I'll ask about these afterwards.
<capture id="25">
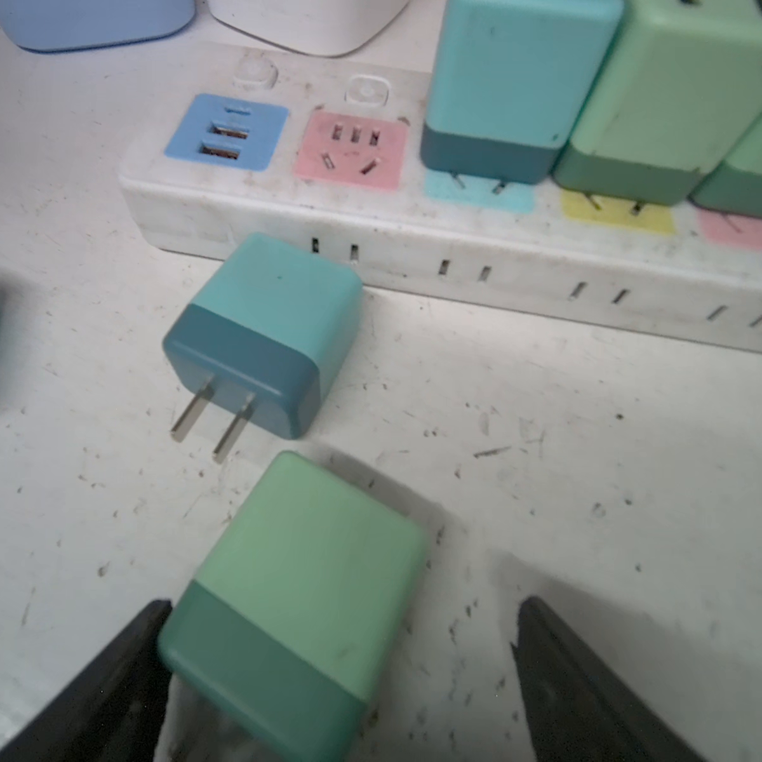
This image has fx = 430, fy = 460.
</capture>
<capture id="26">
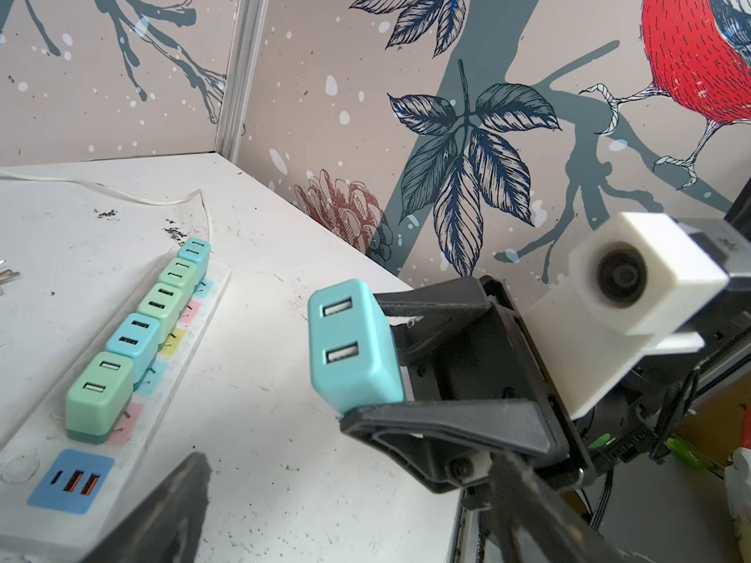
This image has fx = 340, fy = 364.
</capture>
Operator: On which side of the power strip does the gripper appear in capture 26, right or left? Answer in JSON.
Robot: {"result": "right"}
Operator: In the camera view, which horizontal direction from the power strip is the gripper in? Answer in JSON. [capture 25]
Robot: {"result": "left"}
